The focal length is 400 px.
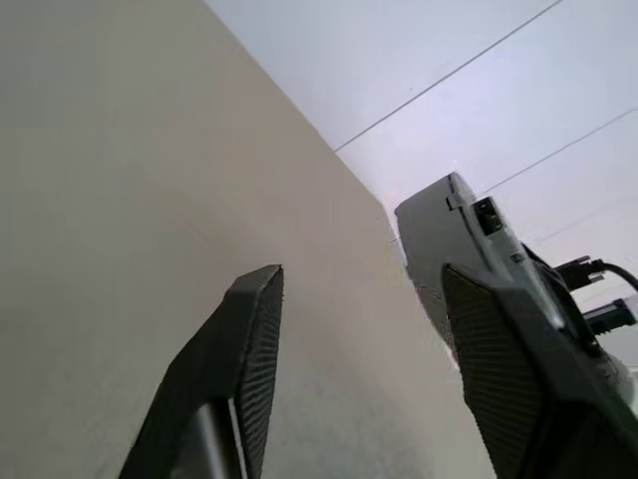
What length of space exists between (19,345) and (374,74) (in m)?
0.637

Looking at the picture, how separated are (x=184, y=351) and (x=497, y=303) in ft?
0.189

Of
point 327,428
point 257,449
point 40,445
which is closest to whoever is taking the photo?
point 257,449

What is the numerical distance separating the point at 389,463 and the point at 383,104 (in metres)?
0.569

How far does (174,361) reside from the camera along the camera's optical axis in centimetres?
6.7

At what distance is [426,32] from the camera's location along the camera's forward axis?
0.618 metres

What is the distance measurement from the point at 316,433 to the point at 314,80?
0.558m

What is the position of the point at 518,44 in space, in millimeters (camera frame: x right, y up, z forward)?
(330, 325, 636)

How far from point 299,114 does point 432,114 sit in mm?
240

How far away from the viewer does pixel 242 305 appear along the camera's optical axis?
76mm

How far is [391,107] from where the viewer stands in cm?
69.3

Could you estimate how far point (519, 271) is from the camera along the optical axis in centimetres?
12.8

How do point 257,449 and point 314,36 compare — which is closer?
point 257,449

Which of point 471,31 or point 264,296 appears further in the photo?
point 471,31

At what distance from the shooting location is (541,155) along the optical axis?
0.785m

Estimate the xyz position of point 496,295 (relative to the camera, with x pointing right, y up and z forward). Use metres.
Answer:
(0.034, -0.010, 0.075)

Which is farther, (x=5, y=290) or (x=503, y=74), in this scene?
(x=503, y=74)

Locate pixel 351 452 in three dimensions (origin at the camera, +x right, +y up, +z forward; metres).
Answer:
(0.023, -0.148, 0.274)

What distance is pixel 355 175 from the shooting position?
2.563 ft

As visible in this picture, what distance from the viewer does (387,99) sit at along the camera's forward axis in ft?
2.241

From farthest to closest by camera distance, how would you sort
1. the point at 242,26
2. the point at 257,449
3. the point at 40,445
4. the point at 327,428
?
the point at 242,26
the point at 327,428
the point at 40,445
the point at 257,449

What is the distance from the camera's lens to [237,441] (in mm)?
63

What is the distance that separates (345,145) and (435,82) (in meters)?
0.188
